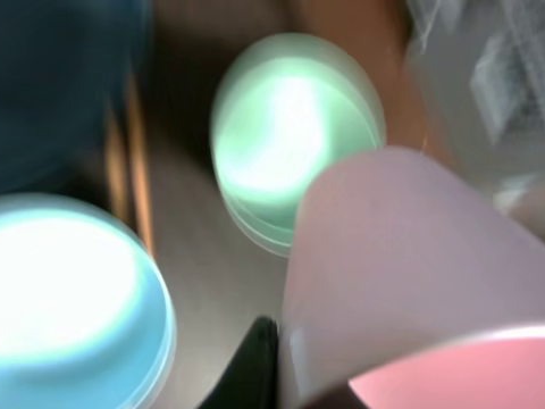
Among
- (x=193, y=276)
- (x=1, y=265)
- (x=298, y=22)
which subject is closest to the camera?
(x=1, y=265)

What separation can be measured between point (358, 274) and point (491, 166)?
309 mm

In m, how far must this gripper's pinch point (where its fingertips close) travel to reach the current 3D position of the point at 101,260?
0.173

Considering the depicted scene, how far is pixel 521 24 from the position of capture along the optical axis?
0.807 feet

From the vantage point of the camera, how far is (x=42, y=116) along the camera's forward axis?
0.221 m

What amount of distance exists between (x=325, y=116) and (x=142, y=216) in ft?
0.486

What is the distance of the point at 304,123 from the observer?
0.280m

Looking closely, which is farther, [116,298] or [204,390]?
[204,390]

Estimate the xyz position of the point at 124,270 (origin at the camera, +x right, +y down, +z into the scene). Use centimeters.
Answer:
(-9.5, 4.2, 23.6)

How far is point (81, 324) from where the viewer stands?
0.228 metres

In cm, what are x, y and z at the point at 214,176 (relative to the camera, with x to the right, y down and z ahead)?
(-4.1, -2.0, 26.2)

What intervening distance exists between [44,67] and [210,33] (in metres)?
0.108

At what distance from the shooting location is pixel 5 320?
21.3cm

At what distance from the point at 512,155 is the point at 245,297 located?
9.50 inches

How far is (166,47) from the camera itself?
0.814ft

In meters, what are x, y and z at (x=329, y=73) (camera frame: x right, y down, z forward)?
(0.038, -0.087, 0.243)

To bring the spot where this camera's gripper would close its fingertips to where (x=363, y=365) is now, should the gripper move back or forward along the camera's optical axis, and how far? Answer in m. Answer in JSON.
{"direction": "back", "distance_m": 0.044}

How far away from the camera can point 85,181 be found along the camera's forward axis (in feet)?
0.759

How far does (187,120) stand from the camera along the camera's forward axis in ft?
0.835

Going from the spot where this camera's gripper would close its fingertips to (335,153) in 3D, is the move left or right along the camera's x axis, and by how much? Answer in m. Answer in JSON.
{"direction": "right", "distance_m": 0.048}

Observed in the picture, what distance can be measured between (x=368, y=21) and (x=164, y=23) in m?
0.171

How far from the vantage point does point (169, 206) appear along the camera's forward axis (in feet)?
0.824

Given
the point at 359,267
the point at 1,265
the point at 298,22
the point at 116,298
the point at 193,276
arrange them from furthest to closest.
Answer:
1. the point at 298,22
2. the point at 193,276
3. the point at 116,298
4. the point at 1,265
5. the point at 359,267

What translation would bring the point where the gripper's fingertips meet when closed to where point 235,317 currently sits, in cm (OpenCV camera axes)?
(-2.7, 4.8, 17.3)

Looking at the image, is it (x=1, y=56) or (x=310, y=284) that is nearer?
(x=310, y=284)

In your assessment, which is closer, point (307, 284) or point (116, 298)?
point (307, 284)

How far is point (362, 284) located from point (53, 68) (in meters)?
0.238
